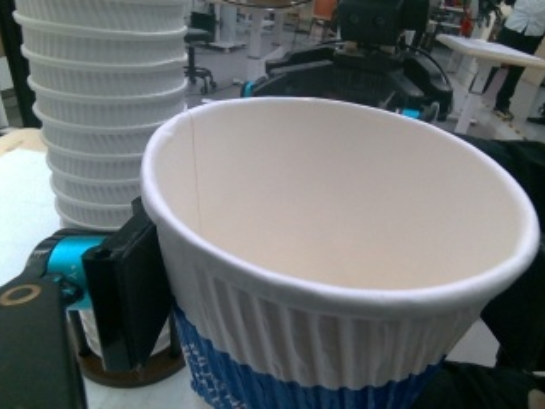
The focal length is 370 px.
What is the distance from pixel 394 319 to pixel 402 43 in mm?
246

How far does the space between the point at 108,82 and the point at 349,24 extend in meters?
0.166

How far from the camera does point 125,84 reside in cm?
17.6

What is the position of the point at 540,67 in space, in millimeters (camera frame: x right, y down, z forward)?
(1627, -831, 2175)

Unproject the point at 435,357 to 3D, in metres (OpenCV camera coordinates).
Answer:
(0.030, 0.028, 0.067)

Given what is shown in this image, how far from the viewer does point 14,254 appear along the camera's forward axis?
1.200 ft

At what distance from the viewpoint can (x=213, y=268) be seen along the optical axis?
0.060 metres

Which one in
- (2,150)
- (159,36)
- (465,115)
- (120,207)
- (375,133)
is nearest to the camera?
(375,133)

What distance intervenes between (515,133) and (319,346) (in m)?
3.623

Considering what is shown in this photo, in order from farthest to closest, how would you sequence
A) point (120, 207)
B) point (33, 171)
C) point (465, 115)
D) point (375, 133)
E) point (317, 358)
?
point (465, 115), point (33, 171), point (120, 207), point (375, 133), point (317, 358)

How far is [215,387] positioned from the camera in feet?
0.261

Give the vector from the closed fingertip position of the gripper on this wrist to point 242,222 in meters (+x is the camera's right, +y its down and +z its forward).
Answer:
(-0.023, -0.001, 0.016)

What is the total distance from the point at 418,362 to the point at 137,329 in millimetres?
55

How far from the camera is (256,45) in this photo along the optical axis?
8.473 ft

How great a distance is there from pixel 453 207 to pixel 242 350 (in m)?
0.068

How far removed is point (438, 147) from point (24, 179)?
0.529 metres

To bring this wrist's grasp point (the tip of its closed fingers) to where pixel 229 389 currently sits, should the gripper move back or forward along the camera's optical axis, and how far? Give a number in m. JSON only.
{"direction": "back", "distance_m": 0.037}

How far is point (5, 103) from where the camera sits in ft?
6.606

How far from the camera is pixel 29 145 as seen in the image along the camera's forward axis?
583mm

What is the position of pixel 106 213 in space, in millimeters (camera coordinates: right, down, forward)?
(-92, 5, 206)

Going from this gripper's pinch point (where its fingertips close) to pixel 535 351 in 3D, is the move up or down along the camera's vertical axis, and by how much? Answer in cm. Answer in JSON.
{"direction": "down", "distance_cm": 2.4}

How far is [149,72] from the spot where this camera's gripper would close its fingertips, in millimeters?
121

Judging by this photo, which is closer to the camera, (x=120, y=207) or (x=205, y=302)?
(x=205, y=302)

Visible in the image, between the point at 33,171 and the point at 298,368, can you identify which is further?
the point at 33,171

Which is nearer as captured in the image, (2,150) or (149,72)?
(149,72)

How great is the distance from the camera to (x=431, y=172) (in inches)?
4.32

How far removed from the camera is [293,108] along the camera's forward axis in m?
0.124
